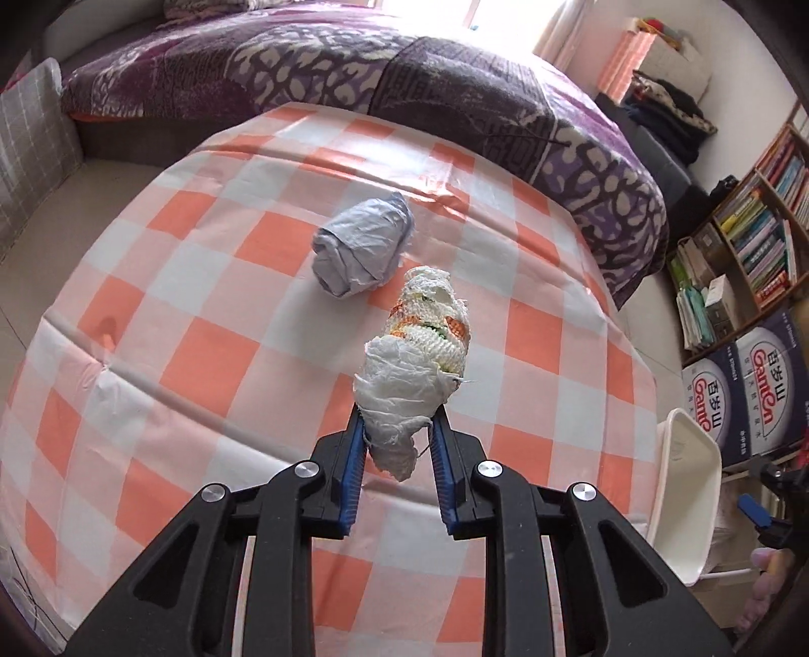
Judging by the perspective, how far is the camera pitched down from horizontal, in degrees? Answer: 60°
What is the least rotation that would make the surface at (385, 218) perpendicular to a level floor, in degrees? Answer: 75°
